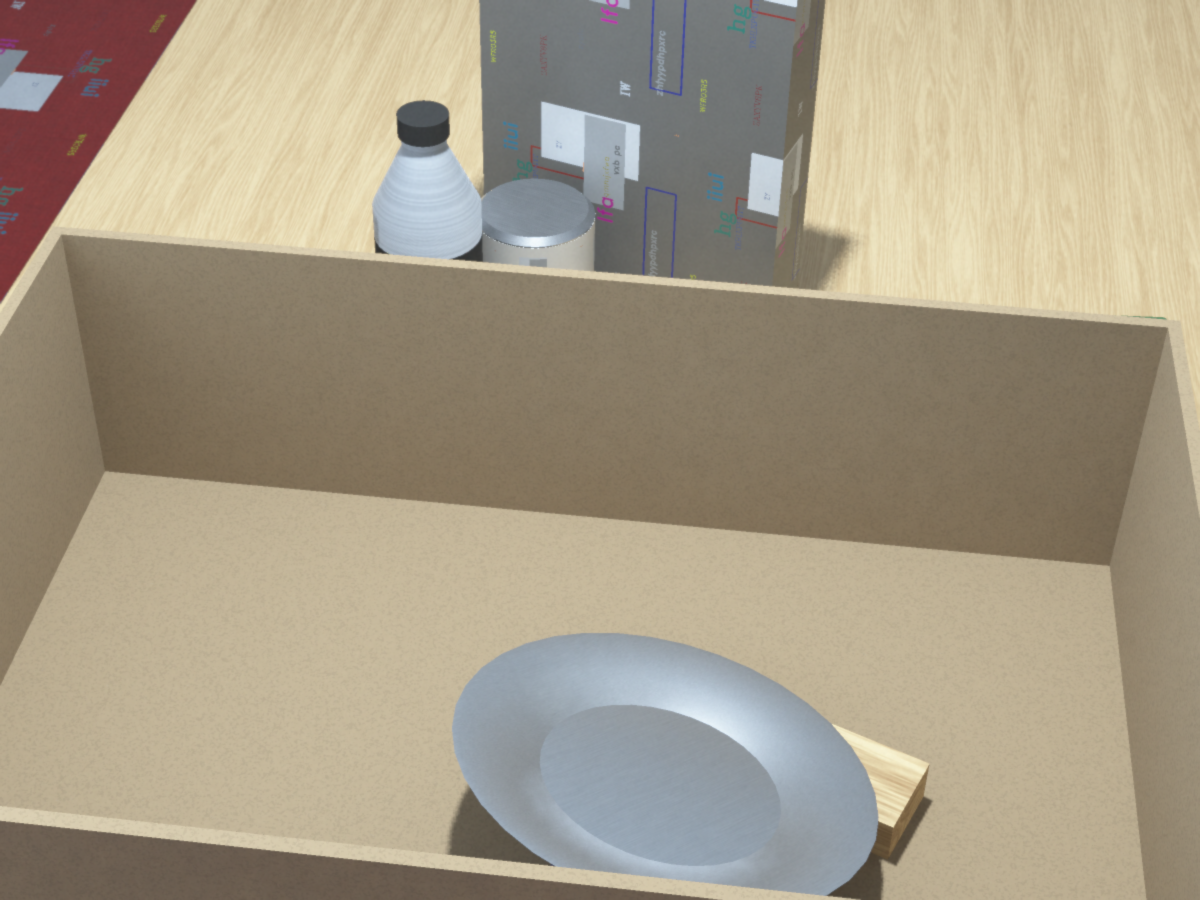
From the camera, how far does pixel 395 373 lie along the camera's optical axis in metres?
1.10

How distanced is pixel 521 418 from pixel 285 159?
17.19 inches

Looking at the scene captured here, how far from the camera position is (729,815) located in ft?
3.05

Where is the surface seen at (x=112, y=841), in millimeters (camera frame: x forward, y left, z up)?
(761, 186, -150)

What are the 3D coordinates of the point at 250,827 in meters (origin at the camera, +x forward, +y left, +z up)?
(0.973, 0.171, -0.184)

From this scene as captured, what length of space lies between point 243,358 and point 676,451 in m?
0.25

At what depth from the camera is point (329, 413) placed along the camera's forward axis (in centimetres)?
112.8

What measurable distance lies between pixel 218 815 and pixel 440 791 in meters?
0.11

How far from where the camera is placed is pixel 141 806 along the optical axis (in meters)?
0.98

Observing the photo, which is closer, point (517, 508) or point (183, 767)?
point (183, 767)

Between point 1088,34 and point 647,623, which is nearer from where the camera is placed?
point 647,623

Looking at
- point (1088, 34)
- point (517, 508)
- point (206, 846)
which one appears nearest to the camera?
point (206, 846)

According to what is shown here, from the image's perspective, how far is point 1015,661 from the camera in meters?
1.07

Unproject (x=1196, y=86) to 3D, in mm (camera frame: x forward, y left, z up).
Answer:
(1564, -469, 286)

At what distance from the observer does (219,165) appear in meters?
1.45

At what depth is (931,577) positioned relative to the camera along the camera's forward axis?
1119mm

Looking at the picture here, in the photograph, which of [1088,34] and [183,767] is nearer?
[183,767]

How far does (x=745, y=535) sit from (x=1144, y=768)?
269 millimetres

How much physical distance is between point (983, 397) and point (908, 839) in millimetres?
243

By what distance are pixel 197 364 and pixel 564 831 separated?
382mm

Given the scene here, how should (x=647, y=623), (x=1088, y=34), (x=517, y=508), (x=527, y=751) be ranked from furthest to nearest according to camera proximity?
1. (x=1088, y=34)
2. (x=517, y=508)
3. (x=647, y=623)
4. (x=527, y=751)

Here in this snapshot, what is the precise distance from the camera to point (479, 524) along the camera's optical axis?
1147mm

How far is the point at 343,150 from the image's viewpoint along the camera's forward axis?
146.8 centimetres
